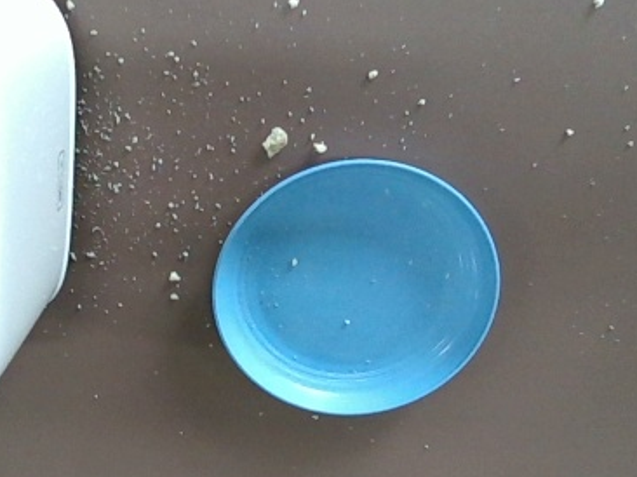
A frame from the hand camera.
1. For this image, determine the depth of the point at (427, 147).
1: 10.3cm
2: 4.8cm
3: 46.2cm
4: 21.8cm
3
2. For this image, determine the depth of the point at (206, 35).
1: 70.5cm
2: 42.1cm
2
3. For this image, determine the depth of the point at (420, 9).
1: 42.9cm
2: 22.6cm
3: 6.3cm
4: 11.9cm
1
4. For this image, determine the depth of the point at (284, 107).
1: 44.3cm
2: 25.3cm
1
5. For this image, determine the depth of the point at (79, 44).
1: 135.9cm
2: 246.1cm
3: 41.5cm
4: 75.1cm
3
